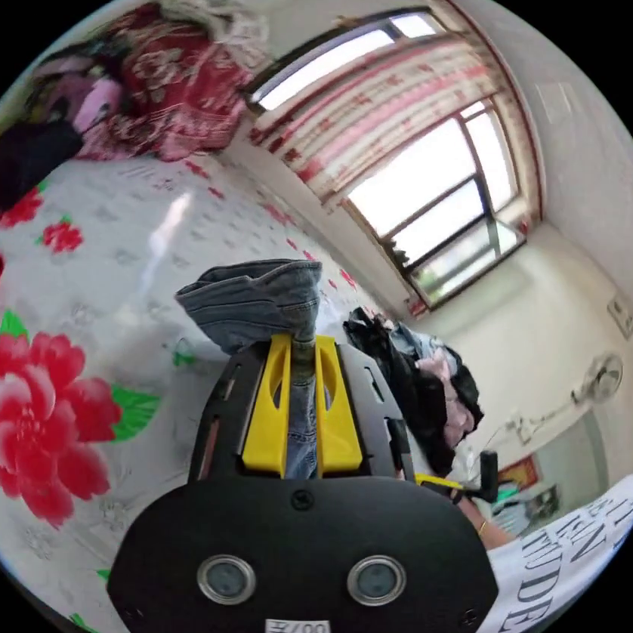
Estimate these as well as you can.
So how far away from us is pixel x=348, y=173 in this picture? Roughly 1258 millimeters from the viewpoint.
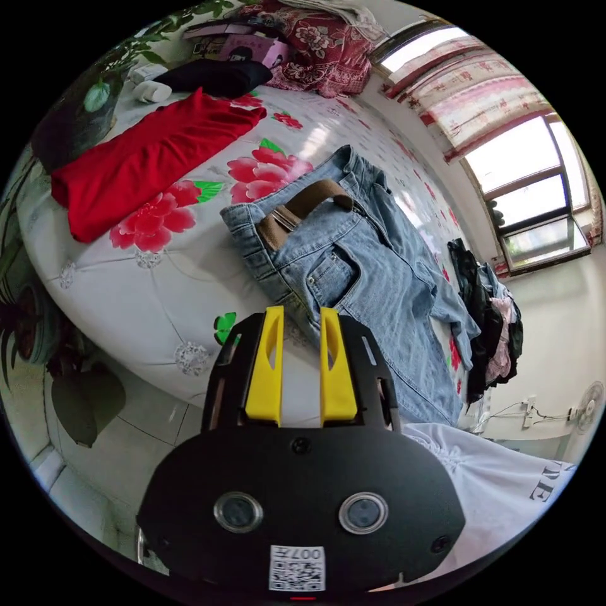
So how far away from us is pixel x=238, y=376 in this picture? Roughly 72 millimeters from the viewpoint.
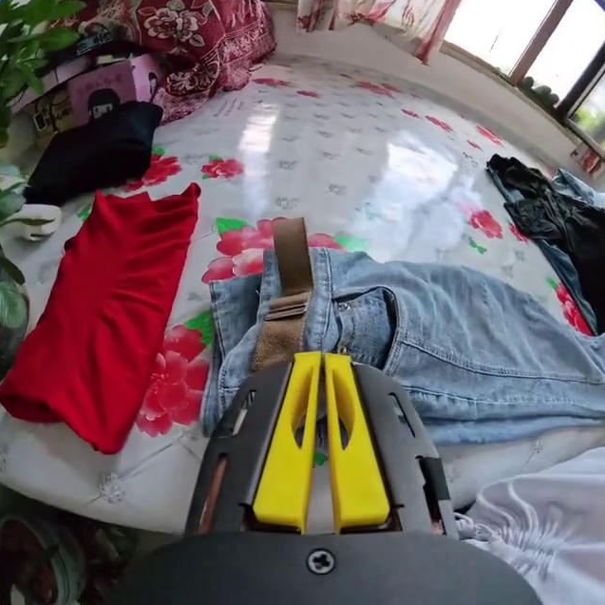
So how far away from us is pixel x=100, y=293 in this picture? Roughly 262 millimeters from the viewpoint.
